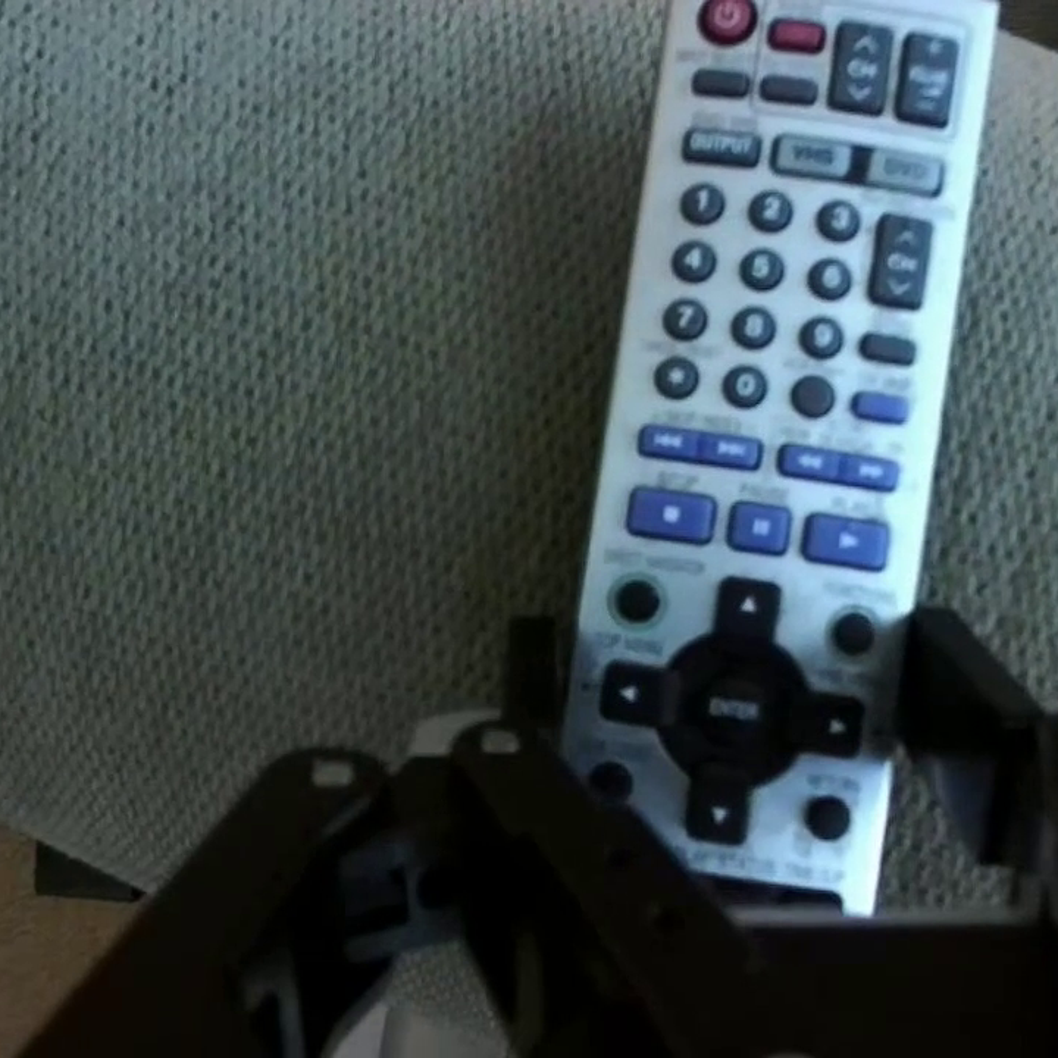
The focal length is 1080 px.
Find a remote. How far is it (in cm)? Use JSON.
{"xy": [776, 428], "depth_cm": 16.4}
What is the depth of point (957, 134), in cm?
16.5
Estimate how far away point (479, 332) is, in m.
0.193
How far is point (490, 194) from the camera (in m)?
0.196
